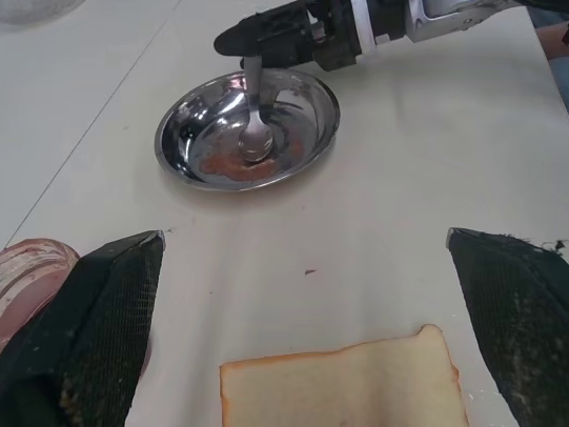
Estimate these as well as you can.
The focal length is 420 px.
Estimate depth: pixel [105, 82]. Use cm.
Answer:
Roughly 44.2 cm from the viewpoint.
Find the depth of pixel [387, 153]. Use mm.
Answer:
Close to 304 mm.
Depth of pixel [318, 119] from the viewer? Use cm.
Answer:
About 31.2 cm.
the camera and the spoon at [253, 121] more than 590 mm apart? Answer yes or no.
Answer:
no
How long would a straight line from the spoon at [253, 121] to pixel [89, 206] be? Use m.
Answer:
They're about 0.143 m apart.
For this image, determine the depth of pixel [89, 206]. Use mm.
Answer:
Maybe 317 mm.
